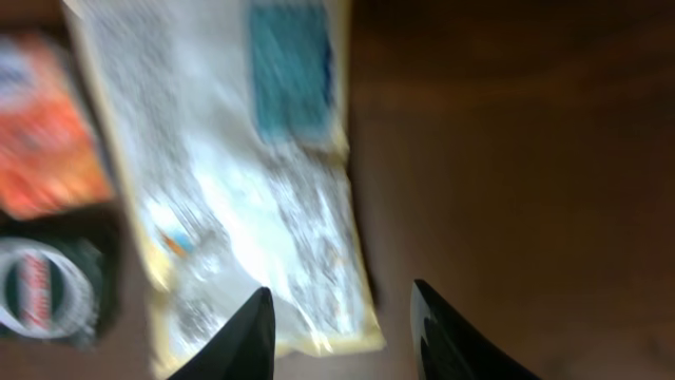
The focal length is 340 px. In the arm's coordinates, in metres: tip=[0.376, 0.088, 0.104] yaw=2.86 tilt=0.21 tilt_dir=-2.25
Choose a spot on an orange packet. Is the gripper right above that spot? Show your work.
Orange packet: at (55, 181)
Where the gripper would land: (322, 225)
Error right in the picture ≈ -0.128 m
Error up in the picture ≈ 0.021 m
Picture right, in the arm's axes = (cos(yaw), sin(yaw)) = (cos(2.86), sin(2.86)) = (-0.961, 0.278)
Picture up, in the arm's axes = (-sin(yaw), cos(yaw)) = (-0.278, -0.961)
Move = error right × picture right + error up × picture up = -0.128 × (-0.961, 0.278) + 0.021 × (-0.278, -0.961) = (0.117, -0.056) m
Target = tip + move = (0.376, 0.088) + (0.117, -0.056) = (0.493, 0.032) m
Distance to move = √(0.117² + (-0.056)²) = 0.130 m
Lined up (within 0.02 m)? 0.130 ≥ 0.02, so no
